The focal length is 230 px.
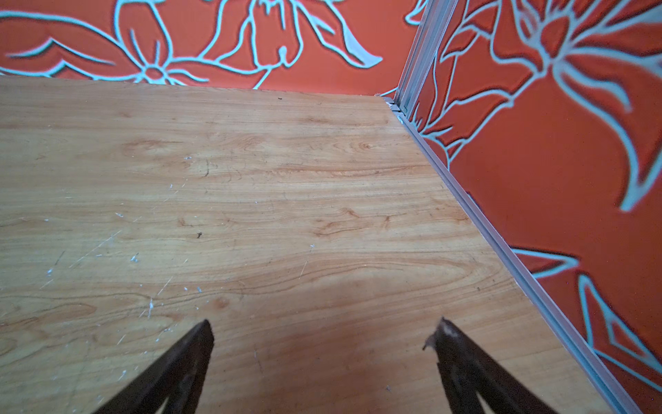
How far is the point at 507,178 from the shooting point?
1.012 ft

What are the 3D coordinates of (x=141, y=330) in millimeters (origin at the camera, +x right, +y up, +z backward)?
(-119, -80, -151)

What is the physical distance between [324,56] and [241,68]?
0.15 meters

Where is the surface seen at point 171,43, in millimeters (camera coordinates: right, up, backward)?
(-235, 227, -358)

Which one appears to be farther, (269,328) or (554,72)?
(554,72)

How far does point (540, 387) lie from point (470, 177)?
264mm

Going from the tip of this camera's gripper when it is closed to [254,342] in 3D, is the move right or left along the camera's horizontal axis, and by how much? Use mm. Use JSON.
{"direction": "left", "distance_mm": 45}

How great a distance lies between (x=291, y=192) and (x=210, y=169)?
0.09m

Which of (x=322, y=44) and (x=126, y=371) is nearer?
(x=126, y=371)

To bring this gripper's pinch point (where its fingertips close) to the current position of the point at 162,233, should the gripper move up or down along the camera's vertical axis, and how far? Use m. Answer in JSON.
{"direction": "up", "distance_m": 0.024}

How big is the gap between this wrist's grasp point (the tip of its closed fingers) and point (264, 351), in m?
0.08

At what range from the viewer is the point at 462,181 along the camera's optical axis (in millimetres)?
376

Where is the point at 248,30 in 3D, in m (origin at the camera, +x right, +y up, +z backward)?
(-0.118, 0.252, -0.367)

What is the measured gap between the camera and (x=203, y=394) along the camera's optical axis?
136mm

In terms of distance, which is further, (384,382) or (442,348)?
(384,382)

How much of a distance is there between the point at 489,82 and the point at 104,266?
1.548 ft

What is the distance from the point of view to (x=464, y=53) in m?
0.36

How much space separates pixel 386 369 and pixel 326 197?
152 millimetres

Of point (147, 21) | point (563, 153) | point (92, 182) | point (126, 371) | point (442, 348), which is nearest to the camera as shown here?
point (442, 348)

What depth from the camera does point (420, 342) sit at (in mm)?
172

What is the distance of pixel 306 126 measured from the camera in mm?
341

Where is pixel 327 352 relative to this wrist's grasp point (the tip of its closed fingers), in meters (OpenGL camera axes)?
(0.004, -0.047, -0.064)

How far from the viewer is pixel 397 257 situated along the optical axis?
0.22m

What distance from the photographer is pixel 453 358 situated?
0.08 meters

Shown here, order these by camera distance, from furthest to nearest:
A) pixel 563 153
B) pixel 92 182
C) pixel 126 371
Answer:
pixel 563 153
pixel 92 182
pixel 126 371

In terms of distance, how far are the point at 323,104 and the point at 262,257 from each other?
0.926 ft

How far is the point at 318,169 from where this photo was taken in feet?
0.93
